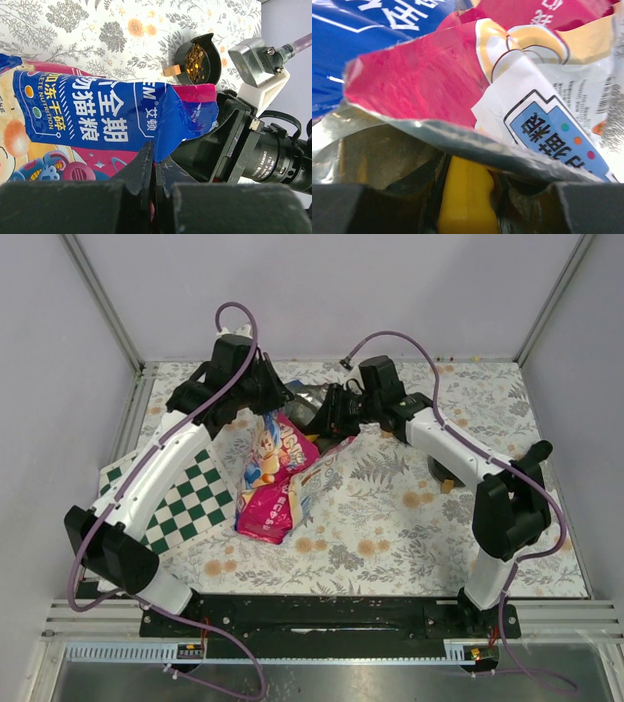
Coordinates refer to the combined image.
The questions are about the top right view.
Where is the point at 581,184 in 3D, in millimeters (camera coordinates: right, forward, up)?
(18, 33, -11)

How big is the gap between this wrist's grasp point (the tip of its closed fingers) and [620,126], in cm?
20.4

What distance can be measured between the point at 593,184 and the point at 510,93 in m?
0.04

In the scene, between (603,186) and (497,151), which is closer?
(603,186)

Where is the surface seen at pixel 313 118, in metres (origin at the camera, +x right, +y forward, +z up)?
(-0.074, 0.101, -0.001)

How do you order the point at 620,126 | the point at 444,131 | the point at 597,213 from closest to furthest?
the point at 597,213, the point at 444,131, the point at 620,126

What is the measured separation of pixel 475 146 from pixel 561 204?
3.7cm

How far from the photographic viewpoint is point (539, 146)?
7.4 cm

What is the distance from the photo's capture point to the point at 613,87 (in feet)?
0.81

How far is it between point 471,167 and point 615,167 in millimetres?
245

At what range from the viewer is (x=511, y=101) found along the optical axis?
0.07 m

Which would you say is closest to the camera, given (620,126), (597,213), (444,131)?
(597,213)

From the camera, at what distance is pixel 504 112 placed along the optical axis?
0.244 feet

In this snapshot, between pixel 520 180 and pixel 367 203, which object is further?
pixel 520 180

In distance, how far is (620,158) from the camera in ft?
0.82

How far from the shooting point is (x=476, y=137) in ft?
0.22

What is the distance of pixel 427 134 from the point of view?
6.3 centimetres

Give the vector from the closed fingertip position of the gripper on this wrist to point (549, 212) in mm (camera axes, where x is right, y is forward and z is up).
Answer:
(11, -117, 5)

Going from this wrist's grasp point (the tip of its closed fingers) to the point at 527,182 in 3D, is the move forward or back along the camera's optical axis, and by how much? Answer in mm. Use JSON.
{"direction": "back", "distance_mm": 78}

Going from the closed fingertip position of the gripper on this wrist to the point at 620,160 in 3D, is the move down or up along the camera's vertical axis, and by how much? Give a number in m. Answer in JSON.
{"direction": "down", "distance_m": 0.034}

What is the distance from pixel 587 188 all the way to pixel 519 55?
53 mm

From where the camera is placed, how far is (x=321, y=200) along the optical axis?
0.106 feet

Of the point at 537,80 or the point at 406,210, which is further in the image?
the point at 537,80

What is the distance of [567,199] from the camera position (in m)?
0.03

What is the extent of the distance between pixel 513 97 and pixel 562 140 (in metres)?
0.02

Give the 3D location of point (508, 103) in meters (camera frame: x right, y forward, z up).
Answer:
(0.014, 0.074, 0.005)
